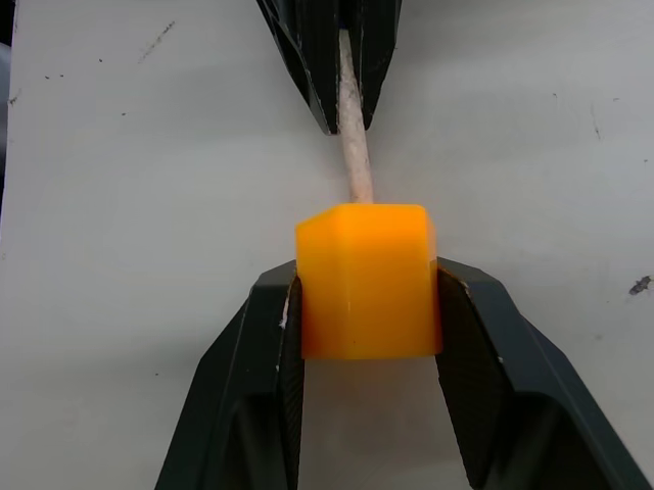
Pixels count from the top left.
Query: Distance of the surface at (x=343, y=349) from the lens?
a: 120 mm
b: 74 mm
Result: b
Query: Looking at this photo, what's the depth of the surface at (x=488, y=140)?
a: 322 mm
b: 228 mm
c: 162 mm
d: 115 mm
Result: d
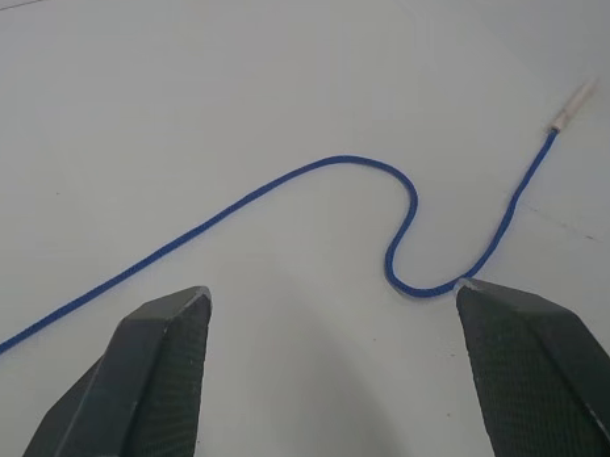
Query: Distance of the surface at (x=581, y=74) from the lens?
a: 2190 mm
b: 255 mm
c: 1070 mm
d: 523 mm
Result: b
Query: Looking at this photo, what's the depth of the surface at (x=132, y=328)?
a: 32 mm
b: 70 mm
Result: b
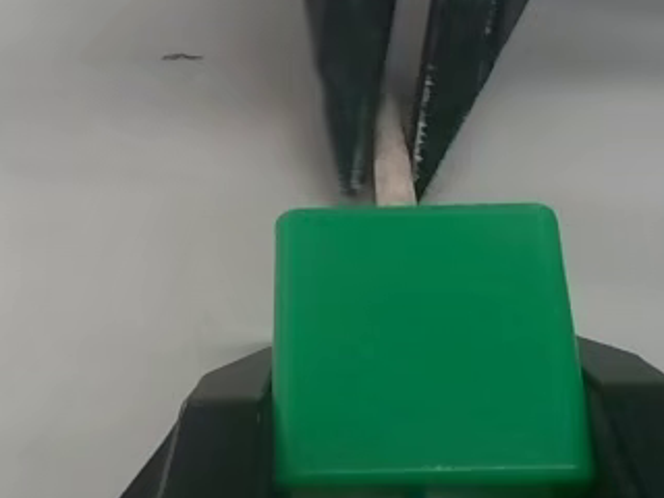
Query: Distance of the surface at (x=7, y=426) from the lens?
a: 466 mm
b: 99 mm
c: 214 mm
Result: b
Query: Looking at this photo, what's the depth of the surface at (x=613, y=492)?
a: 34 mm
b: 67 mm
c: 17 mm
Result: b
